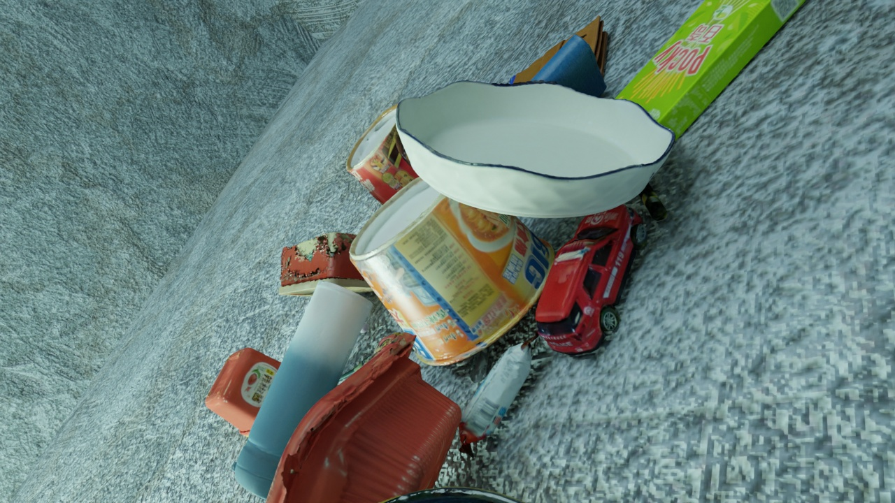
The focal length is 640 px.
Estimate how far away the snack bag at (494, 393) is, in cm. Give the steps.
Edges: (536, 332), (460, 450)
Real span across the line of sight ≈ 10.3 cm
Span in the image = √((536 - 460)² + (450 - 332)²) = 140 px
Distance = focal length · real span / span in the image = 640 · 10.3 / 140 = 47.1 cm
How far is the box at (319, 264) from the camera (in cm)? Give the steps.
Edges: (278, 289), (372, 289)
Real span across the line of sight ≈ 11.5 cm
Span in the image = 372 - 278 = 94 px
Distance = focal length · real span / span in the image = 640 · 11.5 / 94 = 78.3 cm
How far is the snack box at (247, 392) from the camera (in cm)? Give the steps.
Edges: (259, 351), (225, 420)
Real span across the line of sight ≈ 9.4 cm
Span in the image = √((259 - 225)² + (420 - 351)²) = 77 px
Distance = focal length · real span / span in the image = 640 · 9.4 / 77 = 78.1 cm
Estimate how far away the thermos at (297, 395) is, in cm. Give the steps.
Edges: (348, 289), (252, 493)
Real span across the line of sight ≈ 23.2 cm
Span in the image = √((348 - 252)² + (493 - 289)²) = 225 px
Distance = focal length · real span / span in the image = 640 · 23.2 / 225 = 66.0 cm
